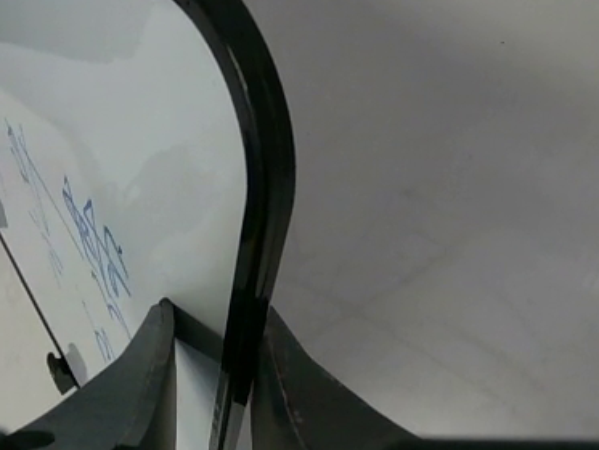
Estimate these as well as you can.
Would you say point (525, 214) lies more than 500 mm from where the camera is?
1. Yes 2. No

2.

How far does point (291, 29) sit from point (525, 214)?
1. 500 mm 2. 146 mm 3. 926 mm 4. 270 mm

2.

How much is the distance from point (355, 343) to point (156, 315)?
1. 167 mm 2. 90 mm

1.

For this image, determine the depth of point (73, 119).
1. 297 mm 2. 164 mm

2.

